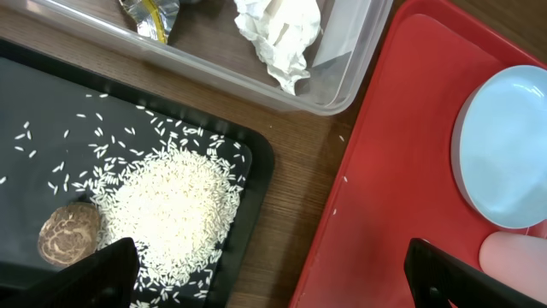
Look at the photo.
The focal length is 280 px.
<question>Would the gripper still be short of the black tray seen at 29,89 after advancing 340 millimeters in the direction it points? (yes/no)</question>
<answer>no</answer>
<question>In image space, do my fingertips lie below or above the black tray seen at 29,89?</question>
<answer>below</answer>
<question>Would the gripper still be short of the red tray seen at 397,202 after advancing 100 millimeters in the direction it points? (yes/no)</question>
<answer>yes</answer>
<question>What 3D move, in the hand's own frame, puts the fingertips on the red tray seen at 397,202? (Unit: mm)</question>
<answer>right by 133, then down by 104, then forward by 173</answer>
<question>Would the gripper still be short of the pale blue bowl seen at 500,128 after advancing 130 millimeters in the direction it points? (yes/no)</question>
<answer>yes</answer>
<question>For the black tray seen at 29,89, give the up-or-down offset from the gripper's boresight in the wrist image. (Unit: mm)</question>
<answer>up by 25</answer>
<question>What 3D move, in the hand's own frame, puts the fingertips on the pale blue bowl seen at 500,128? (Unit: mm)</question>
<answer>right by 268, then down by 43, then forward by 235</answer>
